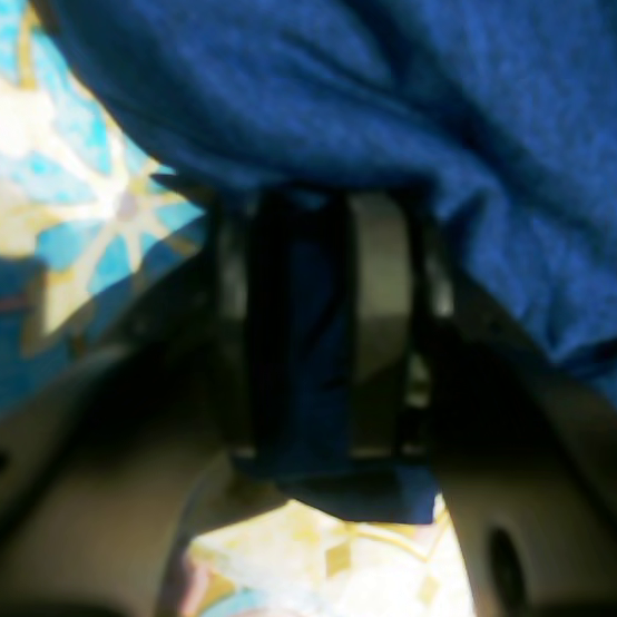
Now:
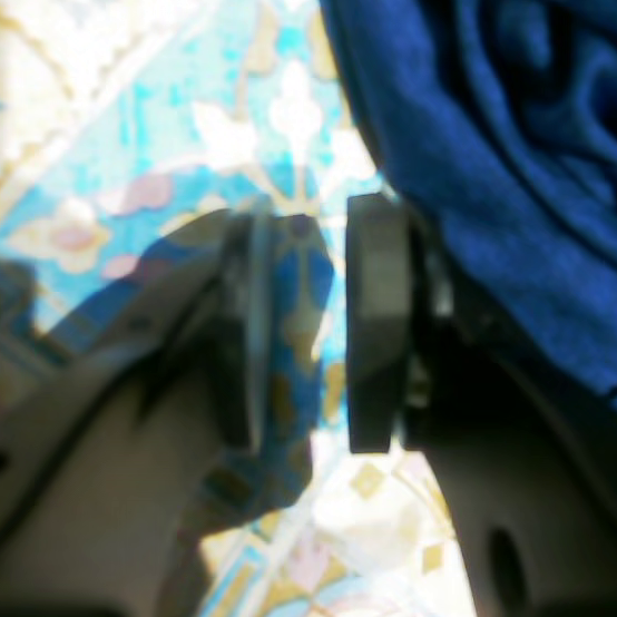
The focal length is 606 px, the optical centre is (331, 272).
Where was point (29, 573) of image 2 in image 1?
on the gripper
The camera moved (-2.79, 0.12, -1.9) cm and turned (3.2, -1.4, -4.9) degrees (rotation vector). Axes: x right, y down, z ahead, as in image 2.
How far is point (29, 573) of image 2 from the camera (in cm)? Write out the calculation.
Same point in image 1: it moves with the camera, so can't triangulate
Estimated depth ~ 5.5 cm
